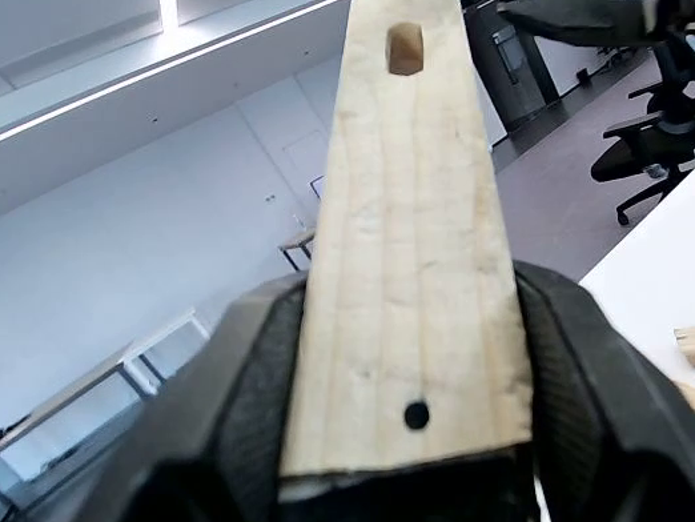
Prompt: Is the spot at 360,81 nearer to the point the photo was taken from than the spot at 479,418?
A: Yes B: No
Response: B

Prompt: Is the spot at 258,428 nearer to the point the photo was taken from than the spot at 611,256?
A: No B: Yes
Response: B

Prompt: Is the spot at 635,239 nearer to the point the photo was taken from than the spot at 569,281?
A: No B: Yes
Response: A

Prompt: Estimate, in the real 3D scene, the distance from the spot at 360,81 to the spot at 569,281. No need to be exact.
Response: 3 inches

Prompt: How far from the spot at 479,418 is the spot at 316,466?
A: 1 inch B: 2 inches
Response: A

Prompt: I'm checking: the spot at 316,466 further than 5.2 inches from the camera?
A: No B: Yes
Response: A

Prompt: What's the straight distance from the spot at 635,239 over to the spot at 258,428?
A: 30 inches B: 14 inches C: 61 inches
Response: A

